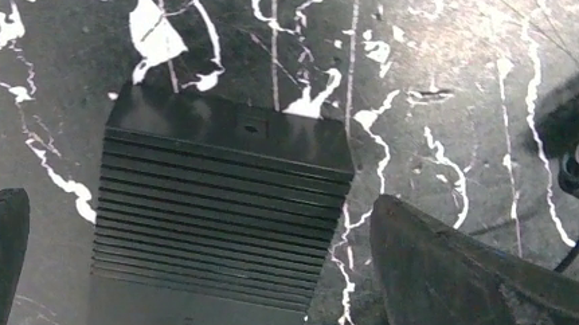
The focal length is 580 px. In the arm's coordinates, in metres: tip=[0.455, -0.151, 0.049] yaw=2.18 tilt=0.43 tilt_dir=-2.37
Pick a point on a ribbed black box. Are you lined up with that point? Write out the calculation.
Ribbed black box: at (226, 173)
Going straight down, the gripper lands at: (198, 193)
Error right in the image ~ 0.008 m
Error up in the image ~ 0.006 m
Image right, in the arm's axes = (cos(yaw), sin(yaw)) = (cos(2.18), sin(2.18)) = (-0.572, 0.820)
Image up, in the arm's axes = (-sin(yaw), cos(yaw)) = (-0.820, -0.572)
Move = error right * image right + error up * image up = 0.008 * (-0.572, 0.820) + 0.006 * (-0.820, -0.572) = (-0.009, 0.003) m
New position = tip + move = (0.455, -0.151) + (-0.009, 0.003) = (0.446, -0.148) m
Length of the move = sqrt((-0.009)**2 + 0.003**2) = 0.009 m
Lined up (within 0.02 m)? 0.009 < 0.02, so yes
